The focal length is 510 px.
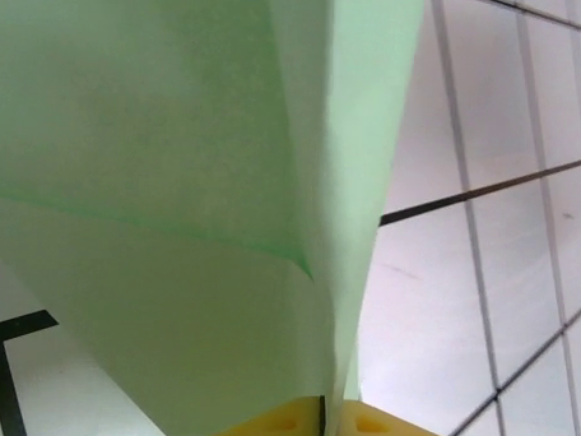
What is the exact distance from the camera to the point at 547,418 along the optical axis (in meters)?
0.280

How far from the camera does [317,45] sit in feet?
0.556

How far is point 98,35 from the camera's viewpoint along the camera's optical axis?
0.120m

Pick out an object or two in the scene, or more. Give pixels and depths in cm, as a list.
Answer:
- paper (157, 148): 12.8 cm

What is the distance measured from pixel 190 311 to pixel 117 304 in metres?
0.018

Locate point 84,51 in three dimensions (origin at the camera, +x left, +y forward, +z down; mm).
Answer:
(46, 118, -38)

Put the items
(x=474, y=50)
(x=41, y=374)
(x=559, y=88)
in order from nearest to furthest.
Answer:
(x=41, y=374) < (x=474, y=50) < (x=559, y=88)

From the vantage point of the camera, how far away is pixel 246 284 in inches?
5.38

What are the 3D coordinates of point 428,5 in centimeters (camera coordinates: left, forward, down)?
(-6.2, 22.6, -9.5)

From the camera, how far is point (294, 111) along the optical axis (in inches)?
6.34

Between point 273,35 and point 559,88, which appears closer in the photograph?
point 273,35

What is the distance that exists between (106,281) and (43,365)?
2.2 cm

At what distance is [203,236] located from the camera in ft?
0.436

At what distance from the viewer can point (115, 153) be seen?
12.2 centimetres

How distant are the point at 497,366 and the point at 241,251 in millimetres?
171

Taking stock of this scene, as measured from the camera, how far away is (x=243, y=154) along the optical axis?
0.142 metres

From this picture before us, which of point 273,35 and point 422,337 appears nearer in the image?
point 273,35

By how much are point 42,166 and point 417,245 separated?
0.142 m
